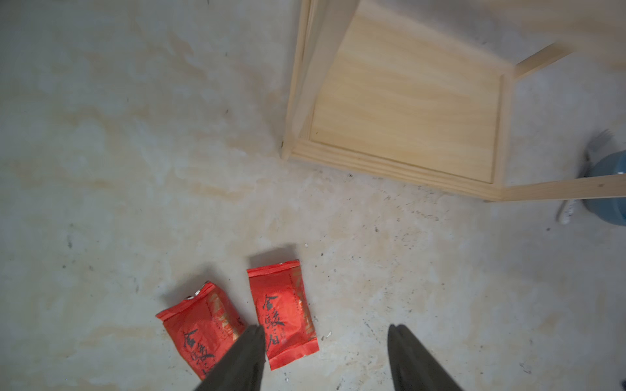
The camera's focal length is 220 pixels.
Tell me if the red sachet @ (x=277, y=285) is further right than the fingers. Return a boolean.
false
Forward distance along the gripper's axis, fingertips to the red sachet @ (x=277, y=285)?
around 105 mm
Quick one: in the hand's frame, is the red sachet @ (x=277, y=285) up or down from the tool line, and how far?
down 82 mm
